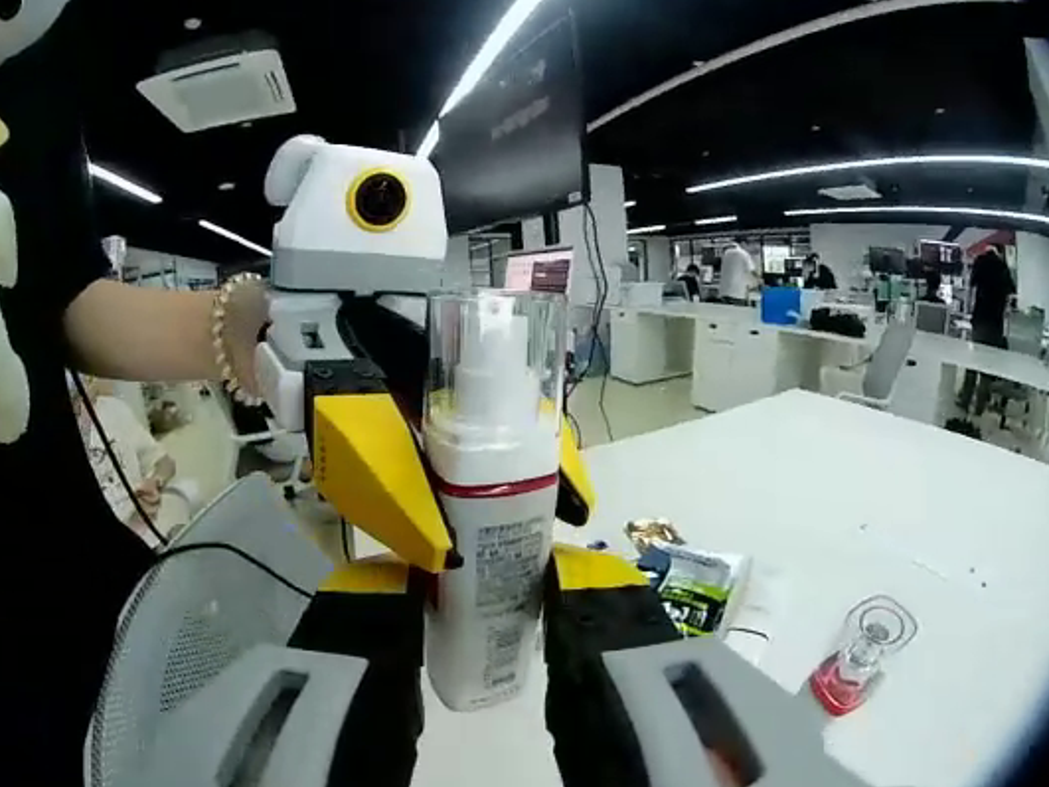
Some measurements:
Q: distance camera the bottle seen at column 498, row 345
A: around 8.1 centimeters
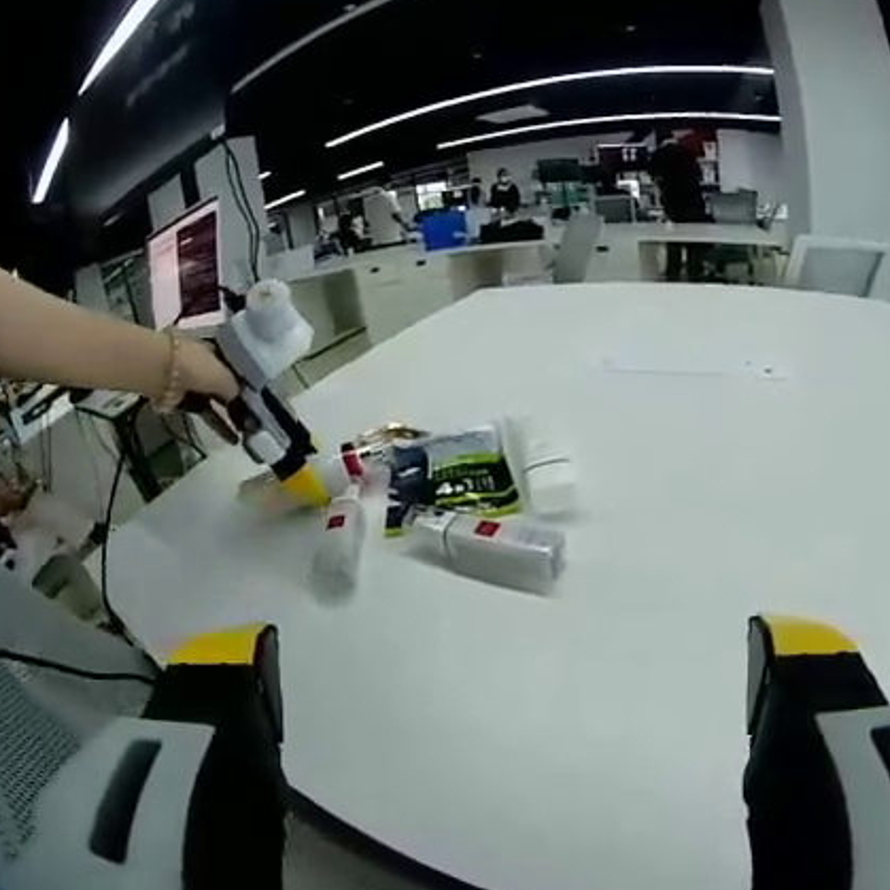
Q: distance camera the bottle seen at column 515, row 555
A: around 29.0 centimeters
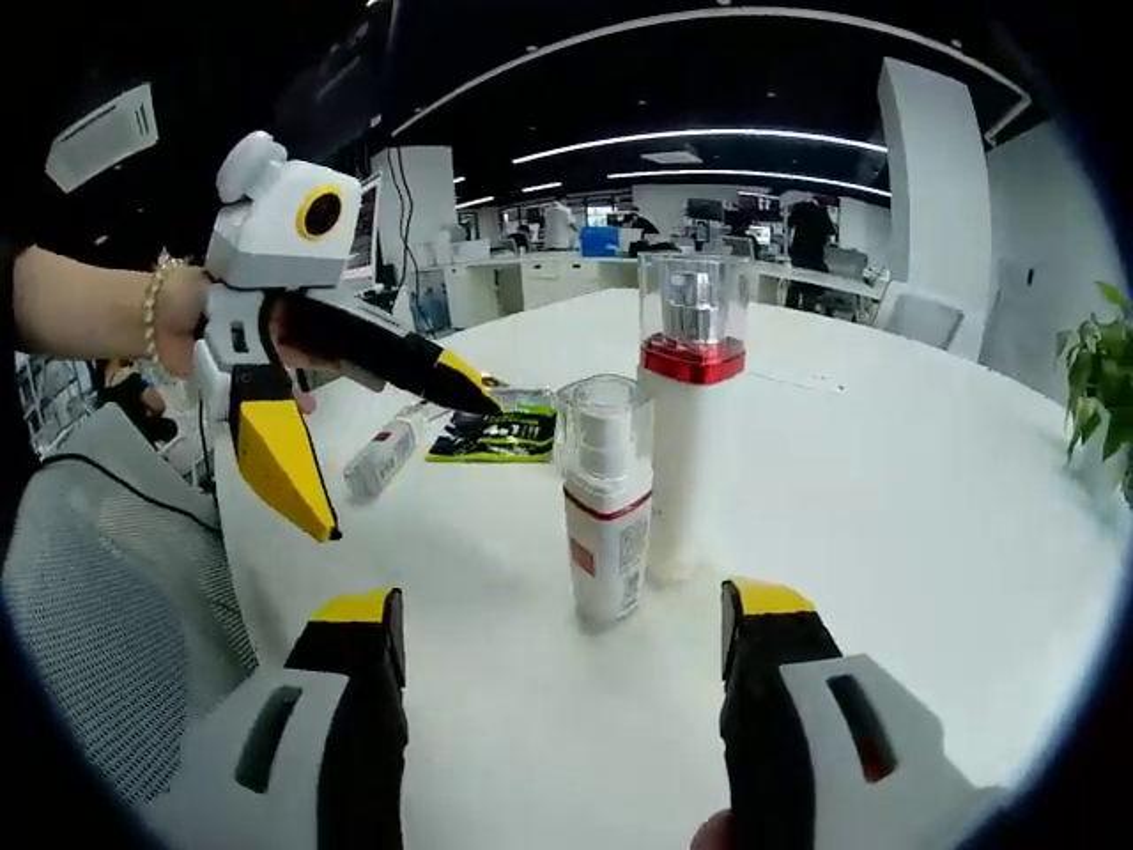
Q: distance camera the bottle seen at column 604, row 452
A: around 12.7 centimeters
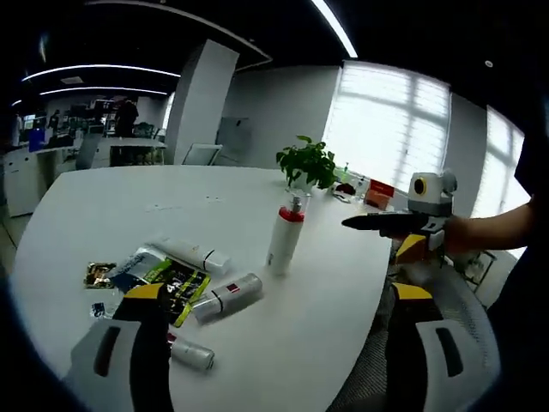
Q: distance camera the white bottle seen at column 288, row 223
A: around 30.3 centimeters
